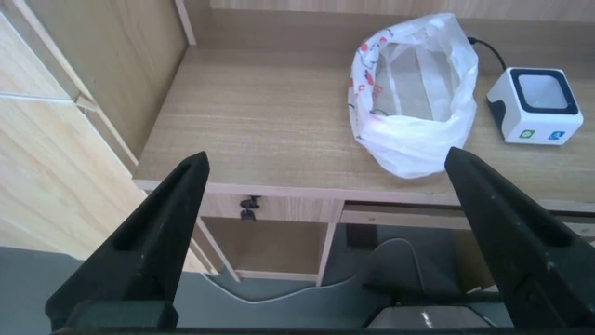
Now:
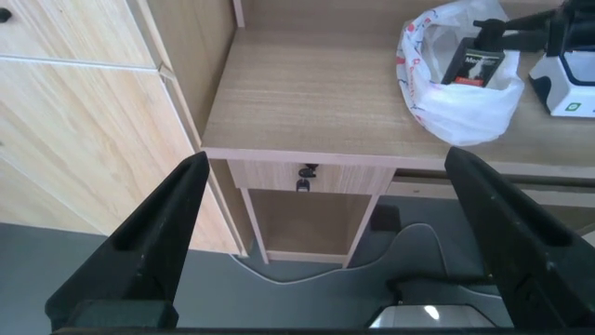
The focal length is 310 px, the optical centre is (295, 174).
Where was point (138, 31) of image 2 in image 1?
[41, 62]
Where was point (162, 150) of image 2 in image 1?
[101, 177]
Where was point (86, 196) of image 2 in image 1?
[38, 219]
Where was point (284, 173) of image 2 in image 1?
[229, 203]
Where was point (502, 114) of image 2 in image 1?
[448, 146]
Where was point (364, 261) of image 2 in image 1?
[338, 279]
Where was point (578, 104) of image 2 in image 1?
[532, 131]
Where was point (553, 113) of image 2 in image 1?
[508, 140]
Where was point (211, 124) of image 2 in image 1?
[147, 153]
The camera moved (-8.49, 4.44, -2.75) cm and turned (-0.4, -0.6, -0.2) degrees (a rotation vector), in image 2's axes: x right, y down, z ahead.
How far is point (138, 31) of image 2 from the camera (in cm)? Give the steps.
Match in image 1: (41, 62)
Lens distortion: small
Without the rotation = (41, 62) rotated by (0.4, 0.6, 0.2) degrees = (46, 60)
Disparity in x = 46 − 138 = -92 px
Pixels from centre = 46 − 295 = -249 px
Depth = (focal length × move right − pixels from centre × move ahead) / disparity = (310 × (-8.49) − (-249) × (-2.75)) / (-92) = (-2631.9 − 684.75) / (-92) = -3316.65 / (-92) = 36.1 cm
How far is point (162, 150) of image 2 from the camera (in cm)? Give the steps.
Match in image 1: (101, 177)
Lens distortion: small
Without the rotation = (101, 177) rotated by (0.4, 0.6, 0.2) degrees = (105, 174)
Disparity in x = 105 − 162 = -57 px
Pixels from centre = 105 − 295 = -190 px
Depth = (focal length × move right − pixels from centre × move ahead) / disparity = (310 × (-8.49) − (-190) × (-2.75)) / (-57) = (-2631.9 − 522.5) / (-57) = -3154.4 / (-57) = 55.3 cm
